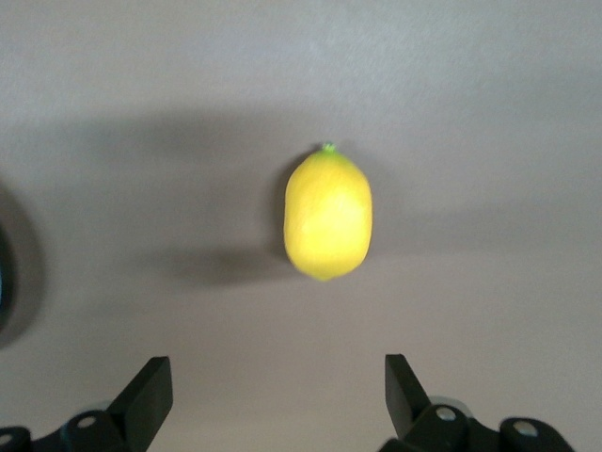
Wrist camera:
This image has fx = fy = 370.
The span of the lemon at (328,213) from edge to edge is 0.058 m.
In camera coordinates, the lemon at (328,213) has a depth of 0.224 m.
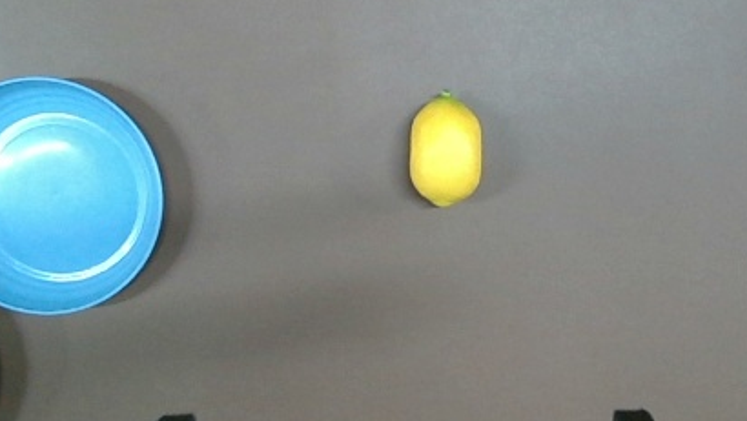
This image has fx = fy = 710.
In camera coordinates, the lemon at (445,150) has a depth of 0.551 m.
